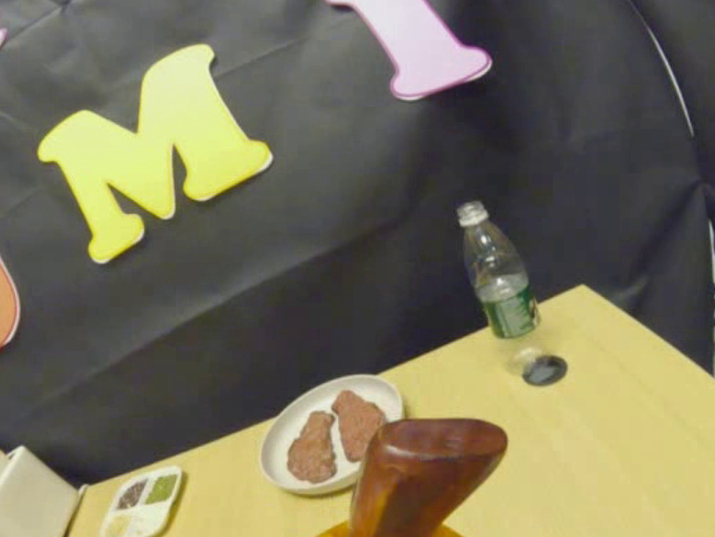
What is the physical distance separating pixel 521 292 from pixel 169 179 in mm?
561

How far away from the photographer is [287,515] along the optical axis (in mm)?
421

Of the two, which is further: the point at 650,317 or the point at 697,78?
the point at 650,317

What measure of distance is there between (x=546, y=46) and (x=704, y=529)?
777mm

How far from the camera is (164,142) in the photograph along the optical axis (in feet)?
2.165

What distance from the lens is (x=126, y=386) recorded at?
0.707m

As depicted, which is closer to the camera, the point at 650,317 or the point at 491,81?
the point at 491,81

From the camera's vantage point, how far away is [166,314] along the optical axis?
69.7cm

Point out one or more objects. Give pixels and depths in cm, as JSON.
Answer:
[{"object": "light wooden tabletop", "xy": [681, 534], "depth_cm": 20.4}, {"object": "brown wooden spoon", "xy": [415, 480], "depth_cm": 7.7}]

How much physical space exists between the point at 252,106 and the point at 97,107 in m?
0.290

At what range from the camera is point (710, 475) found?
0.235 m

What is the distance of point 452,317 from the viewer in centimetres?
72.1

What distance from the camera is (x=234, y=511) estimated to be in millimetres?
460

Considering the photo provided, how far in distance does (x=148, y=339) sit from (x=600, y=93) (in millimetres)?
910

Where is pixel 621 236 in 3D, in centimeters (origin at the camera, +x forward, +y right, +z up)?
(69.3, 46.3, 8.5)

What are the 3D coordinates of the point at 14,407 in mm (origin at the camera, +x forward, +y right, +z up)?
(682, -729, -279)

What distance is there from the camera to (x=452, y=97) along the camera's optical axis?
644mm
